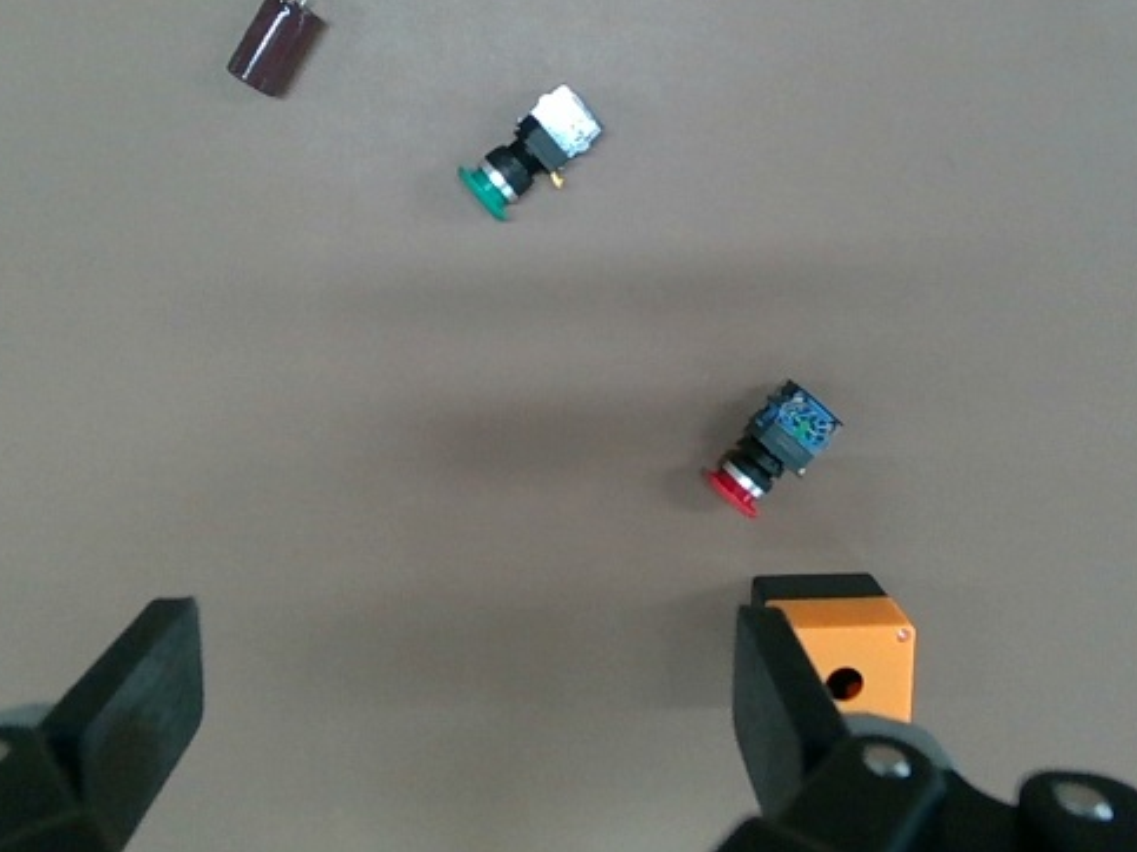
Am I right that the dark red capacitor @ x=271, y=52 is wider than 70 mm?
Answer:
no
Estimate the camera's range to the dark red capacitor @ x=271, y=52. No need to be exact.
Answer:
19 in
